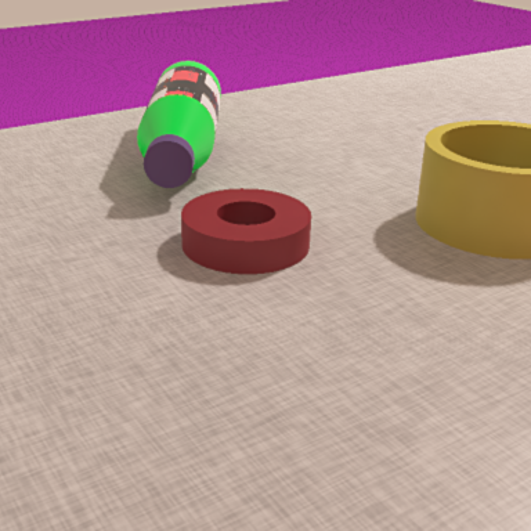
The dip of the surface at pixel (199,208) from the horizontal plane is 0 degrees.
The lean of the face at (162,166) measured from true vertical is 0 degrees.
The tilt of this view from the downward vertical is 63 degrees.
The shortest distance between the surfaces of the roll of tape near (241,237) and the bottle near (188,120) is 3 cm.
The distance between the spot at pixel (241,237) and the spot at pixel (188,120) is 13 cm.
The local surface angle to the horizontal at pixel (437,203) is 90 degrees.
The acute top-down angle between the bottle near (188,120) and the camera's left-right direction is 89 degrees.
